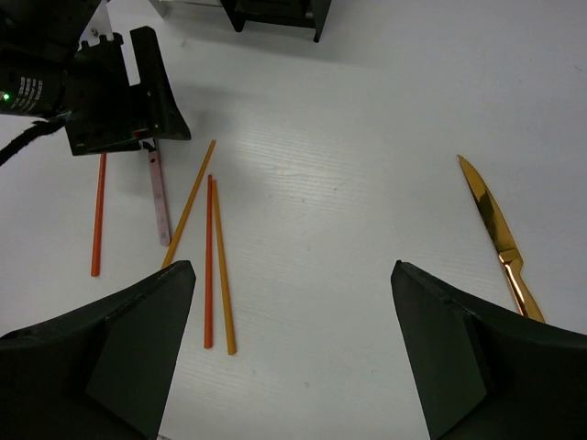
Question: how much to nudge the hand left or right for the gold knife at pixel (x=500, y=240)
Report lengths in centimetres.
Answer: 19.6 centimetres right, roughly.

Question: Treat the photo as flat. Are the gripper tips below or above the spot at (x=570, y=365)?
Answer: In the photo, the gripper tips are above the spot at (x=570, y=365).

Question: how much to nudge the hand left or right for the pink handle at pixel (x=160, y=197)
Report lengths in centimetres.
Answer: 15.1 centimetres left, roughly.

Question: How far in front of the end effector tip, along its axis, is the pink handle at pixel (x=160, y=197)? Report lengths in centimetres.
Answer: 20.7 centimetres or so.

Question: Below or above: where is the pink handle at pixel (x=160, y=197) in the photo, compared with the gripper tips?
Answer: In the photo, the pink handle at pixel (x=160, y=197) is above the gripper tips.

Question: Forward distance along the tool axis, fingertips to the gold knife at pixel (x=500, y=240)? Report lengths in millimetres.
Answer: Close to 124 millimetres.

